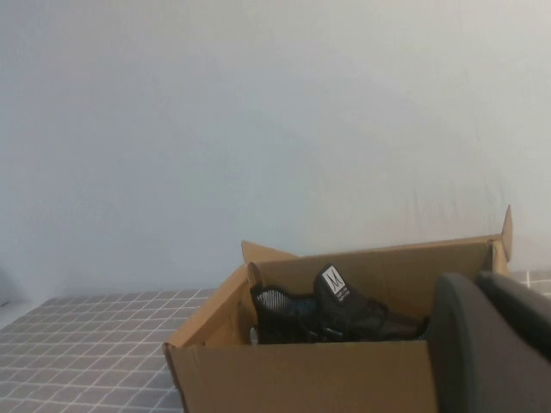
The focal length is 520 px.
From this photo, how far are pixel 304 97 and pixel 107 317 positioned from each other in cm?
52.4

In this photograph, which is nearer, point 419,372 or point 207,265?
point 419,372

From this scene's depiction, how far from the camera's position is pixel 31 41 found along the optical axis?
0.941m

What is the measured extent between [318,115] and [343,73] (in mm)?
72

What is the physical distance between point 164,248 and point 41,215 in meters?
0.289

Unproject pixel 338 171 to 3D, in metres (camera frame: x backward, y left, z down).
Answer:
(-0.809, -0.110, -0.064)

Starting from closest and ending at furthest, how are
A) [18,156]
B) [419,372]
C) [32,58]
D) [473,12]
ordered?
[419,372] → [473,12] → [32,58] → [18,156]

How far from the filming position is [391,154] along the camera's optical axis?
0.770m

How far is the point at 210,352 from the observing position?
19.74 inches

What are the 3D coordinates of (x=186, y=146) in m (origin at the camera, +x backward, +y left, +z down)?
(-0.892, 0.141, -0.113)

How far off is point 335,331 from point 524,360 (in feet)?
1.682

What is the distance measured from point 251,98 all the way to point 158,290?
16.92 inches

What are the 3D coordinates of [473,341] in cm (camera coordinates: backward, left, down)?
(-9.1, -3.5, 2.2)

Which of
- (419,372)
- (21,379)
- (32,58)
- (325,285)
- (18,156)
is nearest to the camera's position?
(419,372)

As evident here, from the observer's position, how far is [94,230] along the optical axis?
103.1cm

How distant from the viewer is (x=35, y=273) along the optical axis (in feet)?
3.738

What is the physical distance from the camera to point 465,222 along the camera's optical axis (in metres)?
0.765

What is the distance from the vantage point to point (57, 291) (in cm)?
113.2

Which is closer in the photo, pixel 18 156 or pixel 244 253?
pixel 244 253

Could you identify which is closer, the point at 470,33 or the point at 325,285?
the point at 325,285

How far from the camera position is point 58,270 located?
3.635ft

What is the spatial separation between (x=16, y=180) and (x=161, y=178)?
1.141 feet

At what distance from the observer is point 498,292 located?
0.105 metres
